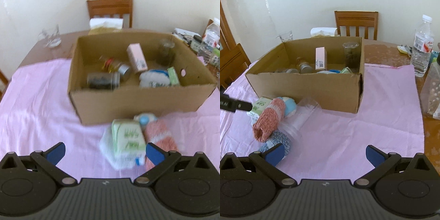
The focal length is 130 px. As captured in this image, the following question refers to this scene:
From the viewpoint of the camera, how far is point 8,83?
0.363 meters

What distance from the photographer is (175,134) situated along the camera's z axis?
0.244 metres

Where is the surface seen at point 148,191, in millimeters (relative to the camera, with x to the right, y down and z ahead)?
(18, 38, 48)

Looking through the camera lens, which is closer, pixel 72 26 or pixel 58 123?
pixel 58 123

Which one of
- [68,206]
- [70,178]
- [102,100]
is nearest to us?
[68,206]

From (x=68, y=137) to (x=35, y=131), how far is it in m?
0.086

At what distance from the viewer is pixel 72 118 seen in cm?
27.3

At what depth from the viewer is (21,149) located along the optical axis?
22.8 centimetres

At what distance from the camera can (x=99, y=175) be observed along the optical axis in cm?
20.6

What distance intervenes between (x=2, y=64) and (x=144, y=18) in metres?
1.748

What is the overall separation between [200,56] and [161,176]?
53.3 centimetres

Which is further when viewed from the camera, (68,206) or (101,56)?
(101,56)

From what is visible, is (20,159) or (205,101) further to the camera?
(205,101)

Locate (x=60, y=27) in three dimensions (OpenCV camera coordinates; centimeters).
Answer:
(-46.3, -78.6, 93.6)

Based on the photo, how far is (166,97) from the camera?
0.197 meters

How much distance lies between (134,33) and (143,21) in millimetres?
925

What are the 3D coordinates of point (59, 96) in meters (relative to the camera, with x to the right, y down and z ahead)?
(-0.131, -0.037, 0.310)

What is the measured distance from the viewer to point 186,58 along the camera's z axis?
27.5cm

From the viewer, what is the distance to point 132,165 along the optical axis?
0.185m

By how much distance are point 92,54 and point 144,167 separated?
0.321m

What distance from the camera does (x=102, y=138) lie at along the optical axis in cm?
21.6

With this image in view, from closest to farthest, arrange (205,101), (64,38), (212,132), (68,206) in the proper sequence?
1. (68,206)
2. (212,132)
3. (205,101)
4. (64,38)

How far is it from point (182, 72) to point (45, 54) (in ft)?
1.717
